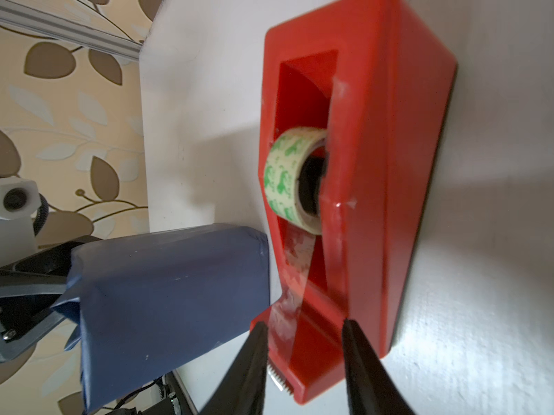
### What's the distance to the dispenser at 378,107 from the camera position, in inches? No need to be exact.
The depth is 3 in.

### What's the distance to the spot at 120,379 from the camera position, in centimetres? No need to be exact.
Maybe 17 cm.

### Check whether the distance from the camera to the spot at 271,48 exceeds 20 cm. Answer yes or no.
no

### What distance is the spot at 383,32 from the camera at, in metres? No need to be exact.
Somewhere near 0.06 m.

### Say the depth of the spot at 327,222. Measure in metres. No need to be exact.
Depth: 0.08 m.

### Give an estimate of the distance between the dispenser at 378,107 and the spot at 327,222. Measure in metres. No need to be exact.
Somewhere around 0.04 m.

